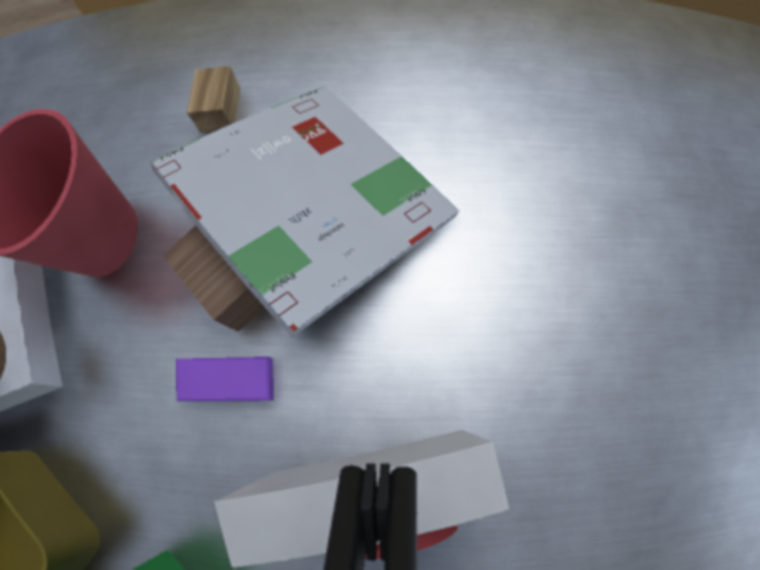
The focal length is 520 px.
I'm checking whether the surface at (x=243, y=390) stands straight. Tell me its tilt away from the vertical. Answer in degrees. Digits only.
88

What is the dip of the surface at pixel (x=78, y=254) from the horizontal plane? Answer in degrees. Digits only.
83

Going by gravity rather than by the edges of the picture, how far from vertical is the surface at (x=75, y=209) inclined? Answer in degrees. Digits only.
7

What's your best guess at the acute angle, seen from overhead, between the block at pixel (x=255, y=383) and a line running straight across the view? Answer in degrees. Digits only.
3

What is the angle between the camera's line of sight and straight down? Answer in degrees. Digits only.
13

